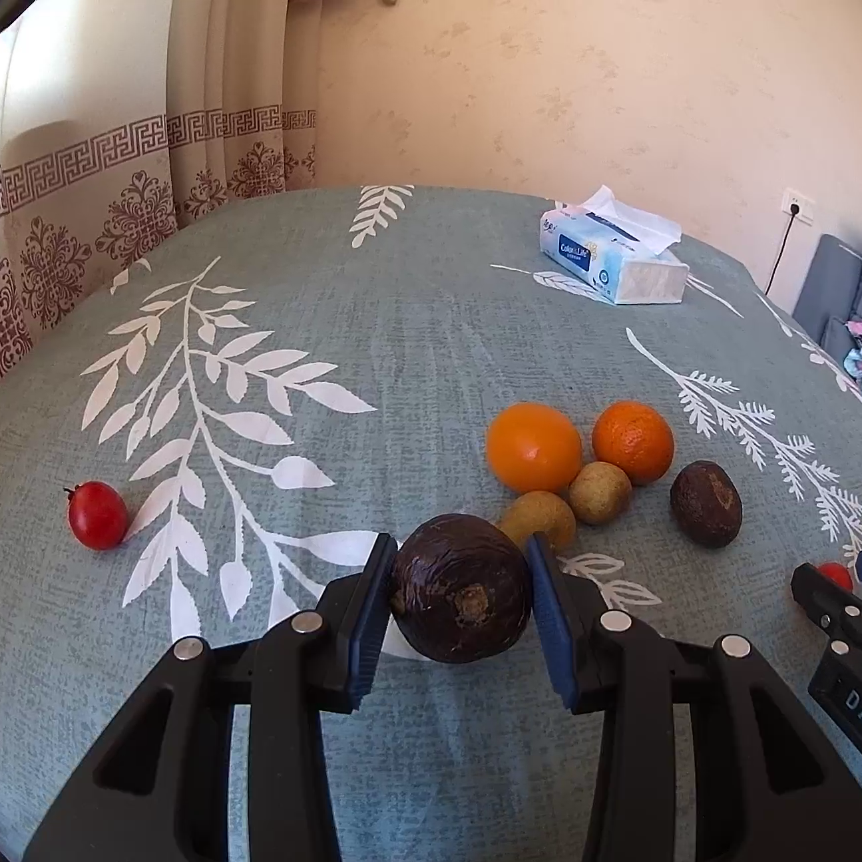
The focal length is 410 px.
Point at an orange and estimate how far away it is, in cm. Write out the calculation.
Location: (533, 446)
Opposite edges: (486, 447), (581, 447)
Span in the image = 581 − 486 = 95 px
Real span ≈ 3.7 cm
Depth = focal length × real span ÷ span in the image = 410 × 3.7 ÷ 95 = 16.0 cm
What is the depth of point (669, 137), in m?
0.803
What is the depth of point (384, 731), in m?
0.100
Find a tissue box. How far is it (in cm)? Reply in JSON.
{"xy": [592, 247], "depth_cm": 30.4}
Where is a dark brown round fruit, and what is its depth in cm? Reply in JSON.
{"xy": [459, 578], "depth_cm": 9.8}
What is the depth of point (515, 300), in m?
0.286
